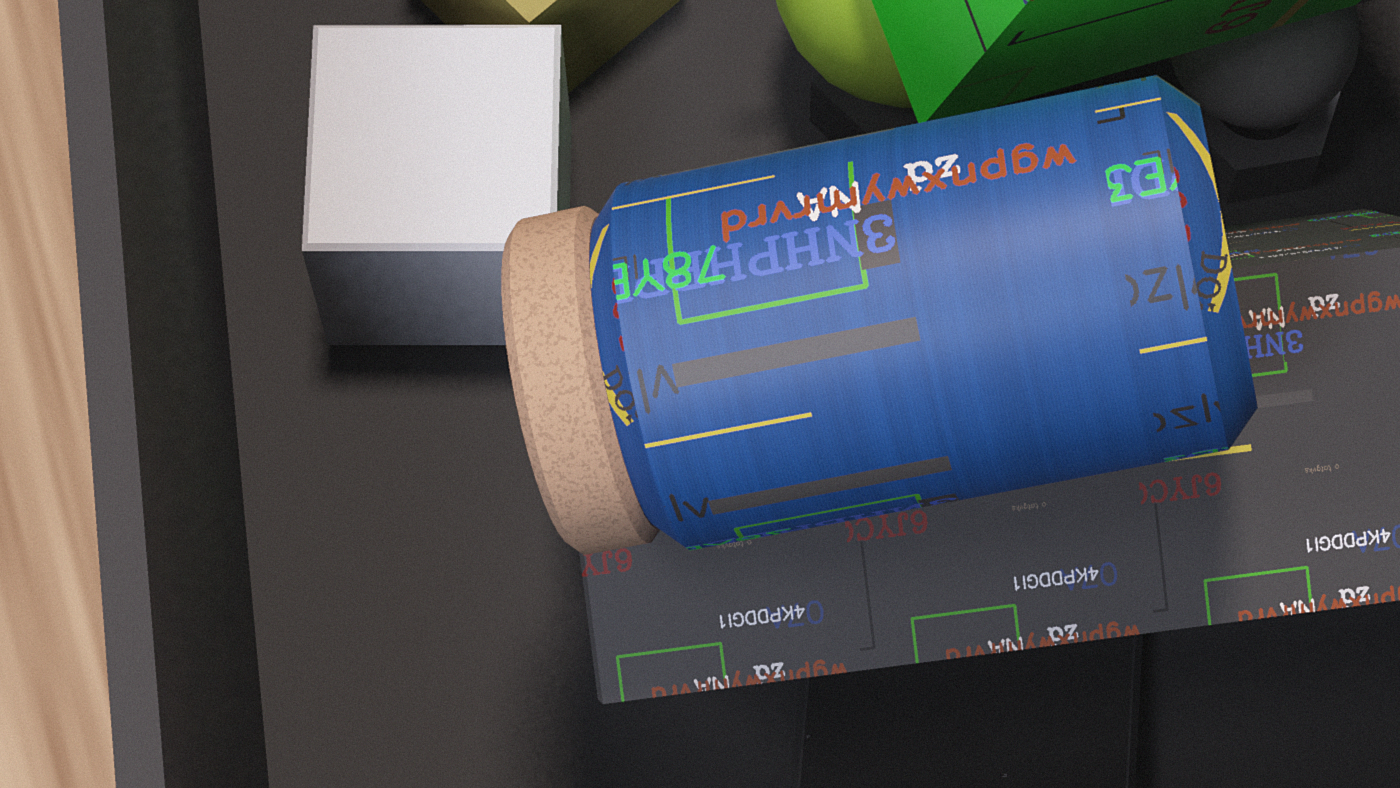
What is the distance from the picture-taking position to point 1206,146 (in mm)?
586

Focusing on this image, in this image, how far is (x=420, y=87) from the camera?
743 millimetres

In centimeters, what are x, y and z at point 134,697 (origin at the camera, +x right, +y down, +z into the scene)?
(-8.9, 4.8, 57.3)

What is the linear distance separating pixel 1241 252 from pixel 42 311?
0.263 metres

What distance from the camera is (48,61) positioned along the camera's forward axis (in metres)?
0.807

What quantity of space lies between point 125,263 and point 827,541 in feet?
0.452

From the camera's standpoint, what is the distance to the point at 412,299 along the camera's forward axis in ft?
2.470

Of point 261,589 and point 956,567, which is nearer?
point 956,567

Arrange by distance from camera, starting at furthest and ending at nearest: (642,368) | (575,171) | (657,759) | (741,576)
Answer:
(575,171) > (657,759) > (741,576) > (642,368)

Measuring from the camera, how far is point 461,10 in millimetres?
789

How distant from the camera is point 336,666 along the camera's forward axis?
75.0 cm

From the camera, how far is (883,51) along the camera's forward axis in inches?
28.83

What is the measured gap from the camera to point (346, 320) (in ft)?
2.504

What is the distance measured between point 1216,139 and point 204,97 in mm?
219

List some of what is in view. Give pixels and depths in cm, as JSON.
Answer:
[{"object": "jar", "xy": [880, 323], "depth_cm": 58.1}]

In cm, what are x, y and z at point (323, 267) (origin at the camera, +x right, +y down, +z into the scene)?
(-7.6, -2.6, 73.8)

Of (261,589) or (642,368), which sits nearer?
(642,368)

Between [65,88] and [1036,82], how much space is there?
0.640 feet
